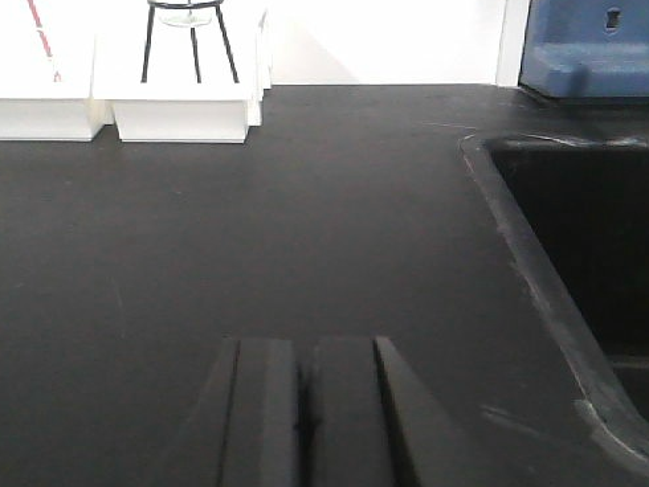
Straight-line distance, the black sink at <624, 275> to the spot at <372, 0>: four hundred forty millimetres.
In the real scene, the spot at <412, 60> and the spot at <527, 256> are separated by four hundred thirty-five millimetres, point to point.
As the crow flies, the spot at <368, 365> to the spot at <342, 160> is five hundred forty-four millimetres.
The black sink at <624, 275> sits seven hundred fifty-four millimetres from the camera.
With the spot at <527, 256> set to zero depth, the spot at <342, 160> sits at one hundred forty-seven millimetres.
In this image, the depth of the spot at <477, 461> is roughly eighty-four millimetres.
